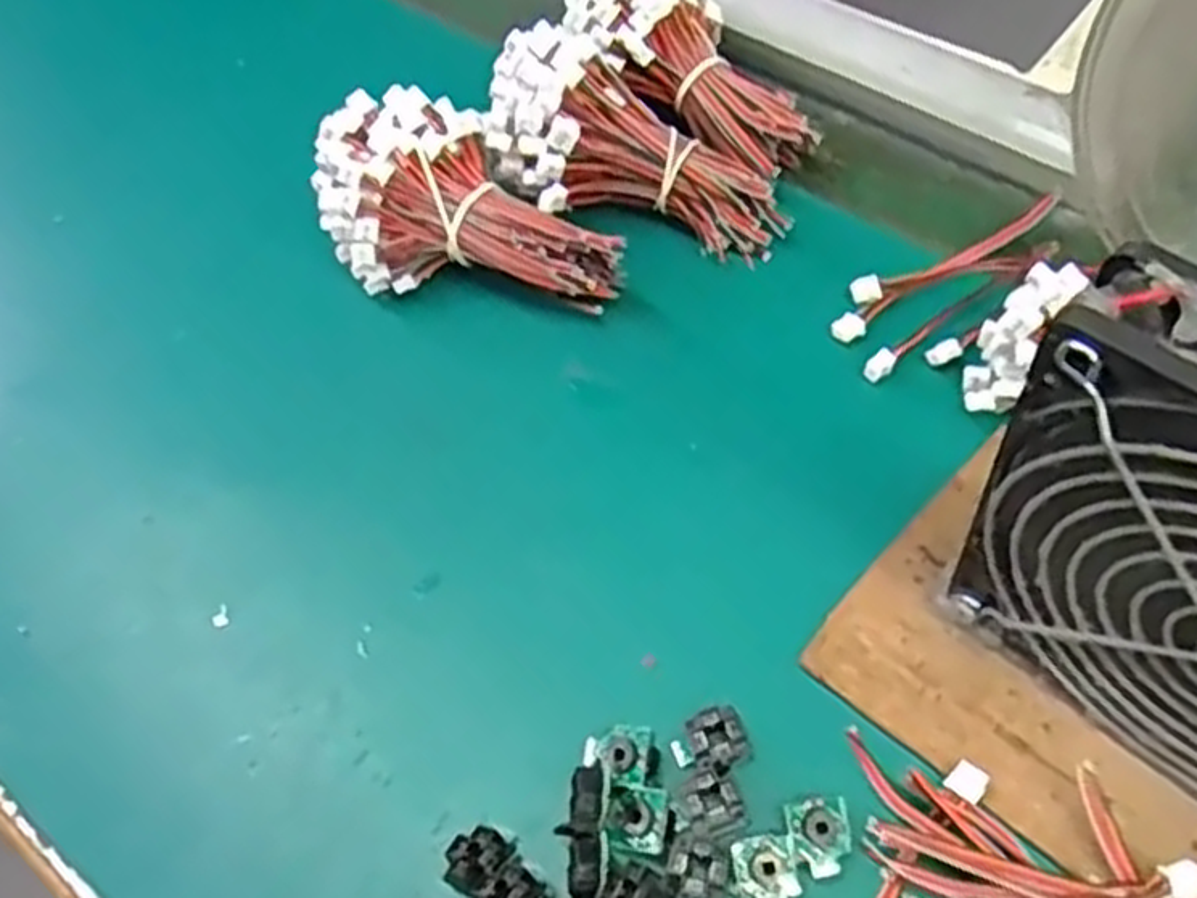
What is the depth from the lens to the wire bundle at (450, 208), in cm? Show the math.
Edges: (318, 216), (625, 242)
Real size across the line of sight ≈ 10.1 cm
Size in the image = √((625 − 318)² + (242 − 216)²) = 308 px
Focal length ≈ 1110 px
Distance from the camera = focal length × real size / size in the image = 1110 × 10.1 / 308 = 36.4 cm
